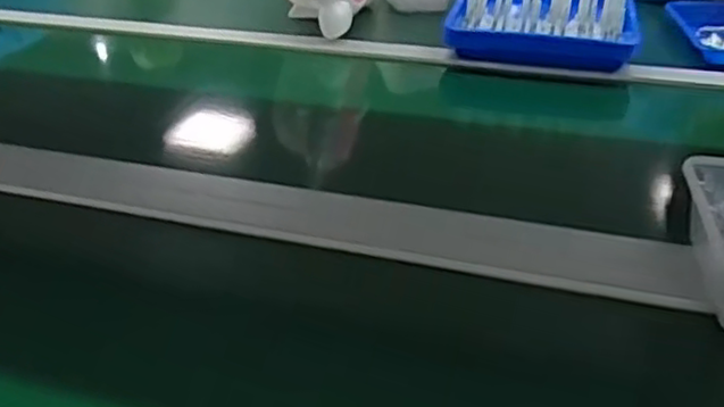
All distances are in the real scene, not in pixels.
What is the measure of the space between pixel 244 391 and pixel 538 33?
2.067 feet

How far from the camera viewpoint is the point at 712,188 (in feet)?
2.077

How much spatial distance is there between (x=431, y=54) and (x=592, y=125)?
272 mm

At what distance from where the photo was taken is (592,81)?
41.88 inches

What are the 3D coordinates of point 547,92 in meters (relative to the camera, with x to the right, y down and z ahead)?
(0.267, -0.162, 1.139)

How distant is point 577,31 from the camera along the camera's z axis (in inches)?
41.19

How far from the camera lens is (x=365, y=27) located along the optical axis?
1.313m

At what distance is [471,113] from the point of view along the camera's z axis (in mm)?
1153

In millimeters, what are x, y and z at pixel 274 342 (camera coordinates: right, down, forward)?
(-122, 191, 1060)

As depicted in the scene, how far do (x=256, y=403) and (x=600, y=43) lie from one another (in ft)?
2.170

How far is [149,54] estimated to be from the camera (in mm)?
1632

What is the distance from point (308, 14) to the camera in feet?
3.985

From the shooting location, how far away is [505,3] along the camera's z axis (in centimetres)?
108.8

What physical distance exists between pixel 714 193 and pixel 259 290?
0.639 meters

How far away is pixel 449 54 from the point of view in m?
1.079

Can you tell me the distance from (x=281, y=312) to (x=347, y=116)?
0.444 meters

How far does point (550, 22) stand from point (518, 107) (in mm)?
141

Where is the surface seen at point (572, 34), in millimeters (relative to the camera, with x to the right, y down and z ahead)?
(278, -226, 1044)
